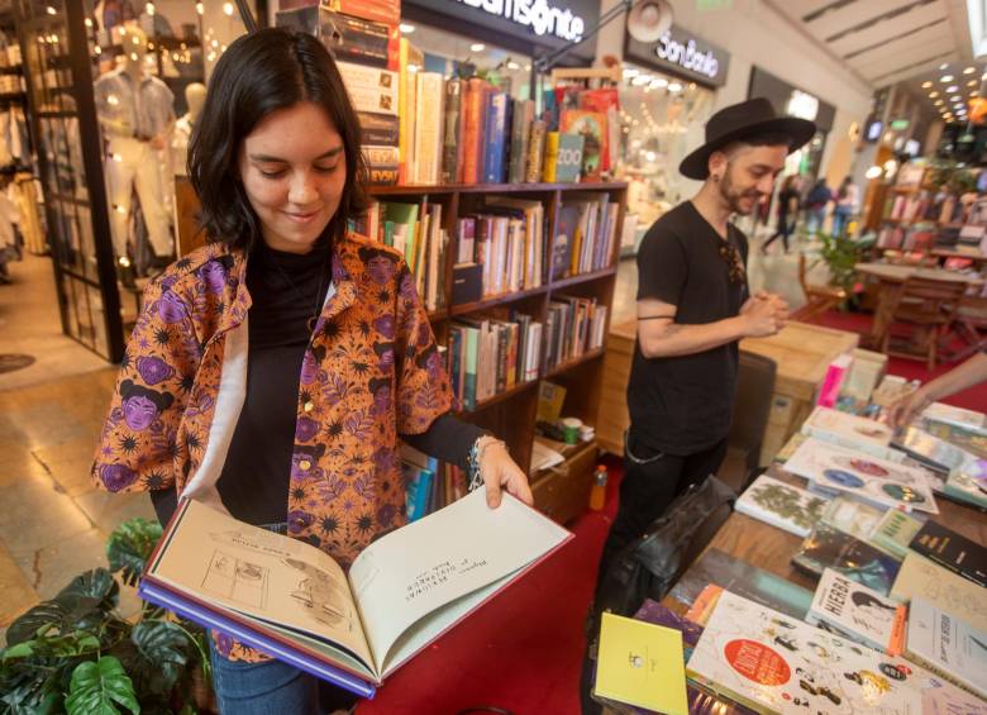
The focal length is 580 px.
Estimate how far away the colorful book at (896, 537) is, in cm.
125.7
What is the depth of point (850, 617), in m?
1.02
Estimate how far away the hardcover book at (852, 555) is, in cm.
118.0
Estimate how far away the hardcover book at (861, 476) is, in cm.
148.9
